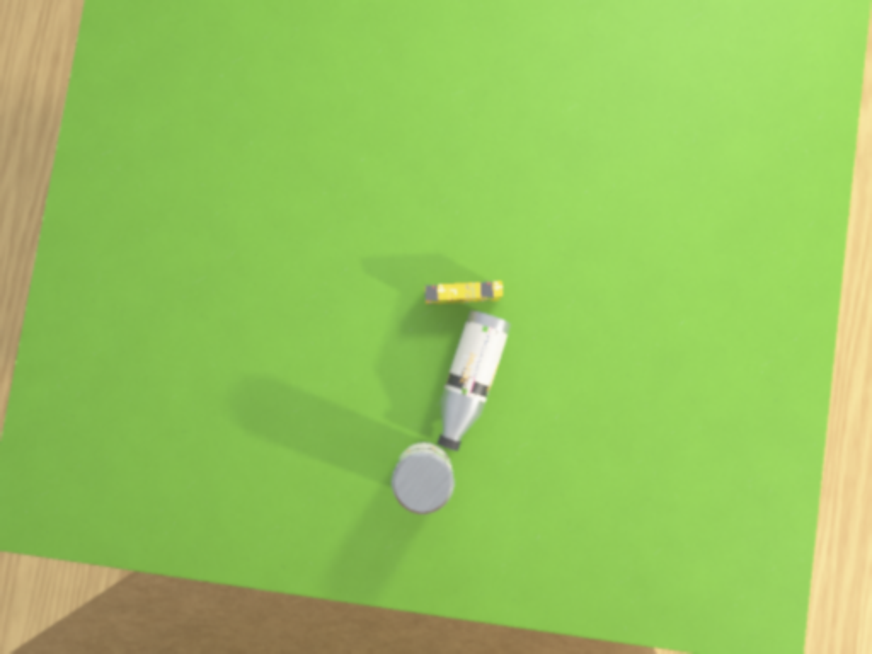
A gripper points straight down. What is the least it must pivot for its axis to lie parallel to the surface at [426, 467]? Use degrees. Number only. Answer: 90
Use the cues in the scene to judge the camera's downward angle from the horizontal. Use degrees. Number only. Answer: 86
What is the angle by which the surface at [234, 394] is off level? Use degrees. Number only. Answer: 0
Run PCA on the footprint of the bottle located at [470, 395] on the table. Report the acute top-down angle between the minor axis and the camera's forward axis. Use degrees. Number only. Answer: 71
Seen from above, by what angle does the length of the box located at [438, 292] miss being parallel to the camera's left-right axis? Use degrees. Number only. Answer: 3
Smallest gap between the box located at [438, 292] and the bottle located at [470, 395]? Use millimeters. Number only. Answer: 16
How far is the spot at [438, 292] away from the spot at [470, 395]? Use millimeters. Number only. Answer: 142
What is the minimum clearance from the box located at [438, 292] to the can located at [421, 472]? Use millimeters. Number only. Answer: 189
